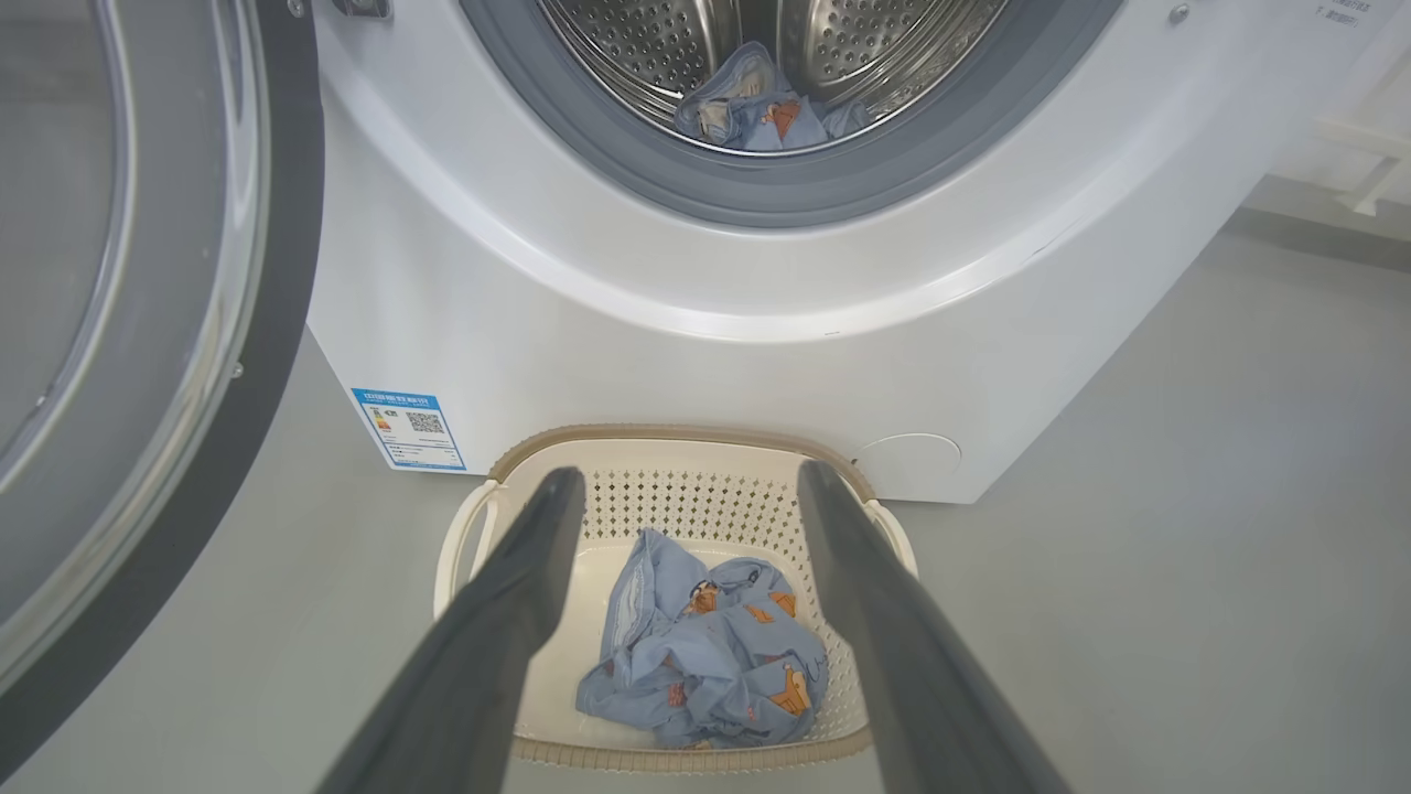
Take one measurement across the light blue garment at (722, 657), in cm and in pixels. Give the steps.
True span ≈ 17.6 cm
Edges: (607, 616), (824, 693)
Span in the image = sqrt((824 - 607)^2 + (693 - 616)^2) = 230 px
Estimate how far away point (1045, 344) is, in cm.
38.5
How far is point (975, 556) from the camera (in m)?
0.527
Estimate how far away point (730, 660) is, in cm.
34.8
